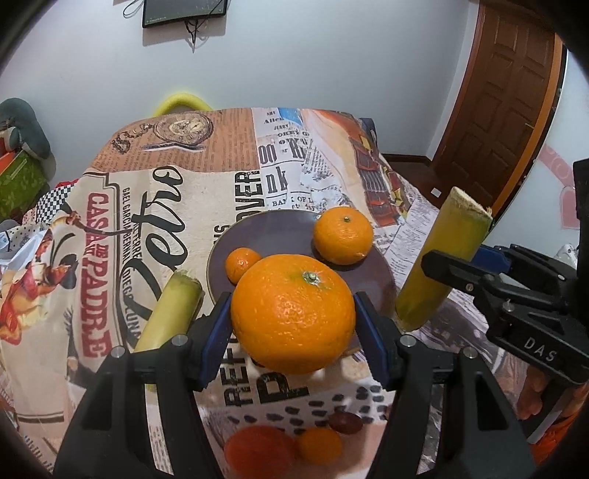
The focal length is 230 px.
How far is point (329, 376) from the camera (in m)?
0.166
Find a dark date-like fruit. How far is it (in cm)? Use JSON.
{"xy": [344, 422], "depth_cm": 12.7}
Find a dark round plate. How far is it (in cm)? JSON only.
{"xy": [280, 228], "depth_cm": 27.2}
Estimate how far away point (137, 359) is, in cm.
6.0
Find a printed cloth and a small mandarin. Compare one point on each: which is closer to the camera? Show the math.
Printed cloth: at (177, 192), depth ≈ 29.0 cm
Small mandarin: at (241, 264), depth ≈ 19.8 cm
Compare the depths: 19.8 < 29.0
Closer: small mandarin
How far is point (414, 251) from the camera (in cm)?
27.9
